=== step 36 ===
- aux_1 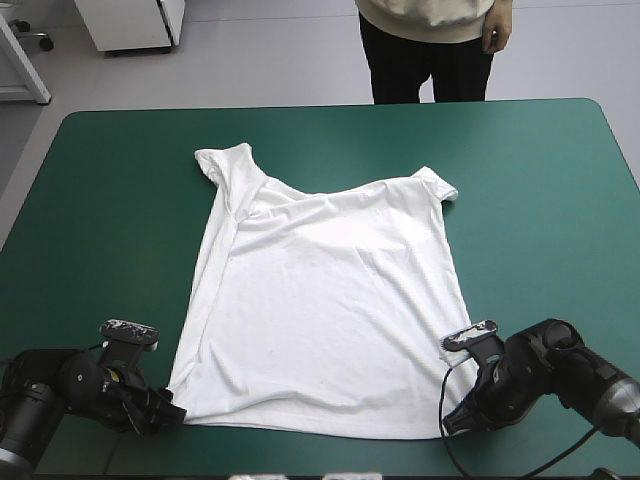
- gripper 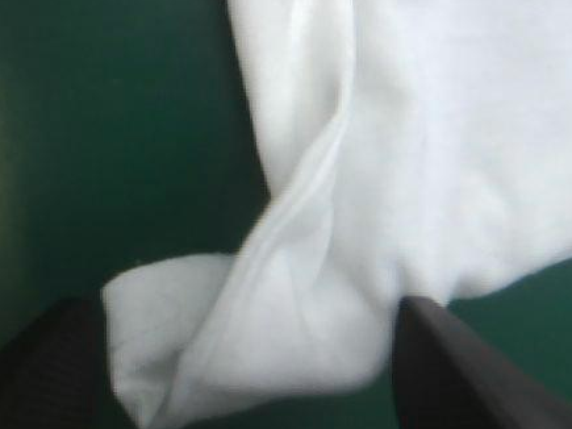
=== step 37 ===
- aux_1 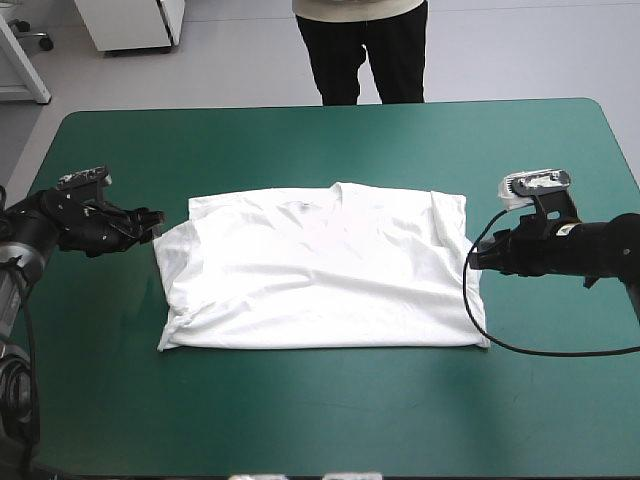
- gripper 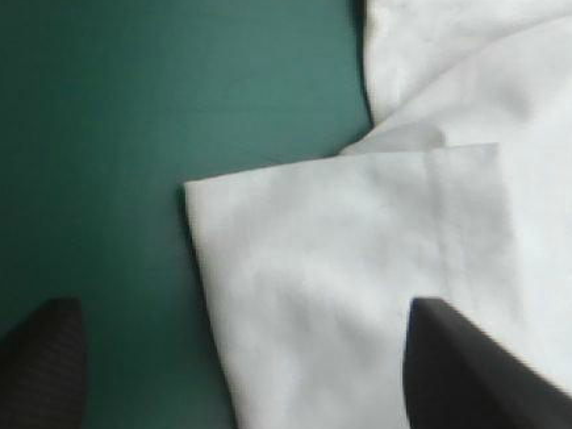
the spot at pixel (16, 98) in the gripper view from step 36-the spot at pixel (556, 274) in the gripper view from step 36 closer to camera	spot at pixel (16, 98) in the gripper view from step 36
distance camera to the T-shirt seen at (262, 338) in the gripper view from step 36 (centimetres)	11.7
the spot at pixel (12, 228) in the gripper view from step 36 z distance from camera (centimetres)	13.5
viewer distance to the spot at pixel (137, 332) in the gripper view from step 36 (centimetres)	13.3
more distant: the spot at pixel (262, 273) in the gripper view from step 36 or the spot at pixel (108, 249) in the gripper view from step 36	spot at pixel (108, 249) in the gripper view from step 36
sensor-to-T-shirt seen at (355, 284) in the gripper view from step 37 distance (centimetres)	20.6
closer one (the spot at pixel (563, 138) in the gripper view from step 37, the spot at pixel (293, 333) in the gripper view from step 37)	spot at pixel (293, 333) in the gripper view from step 37
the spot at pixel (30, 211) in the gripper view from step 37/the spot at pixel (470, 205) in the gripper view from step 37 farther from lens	spot at pixel (470, 205) in the gripper view from step 37
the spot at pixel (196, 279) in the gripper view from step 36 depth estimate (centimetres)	13.8
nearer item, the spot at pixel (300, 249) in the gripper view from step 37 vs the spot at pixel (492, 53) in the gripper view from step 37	spot at pixel (300, 249) in the gripper view from step 37
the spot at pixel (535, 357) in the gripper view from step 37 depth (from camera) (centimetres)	22.4
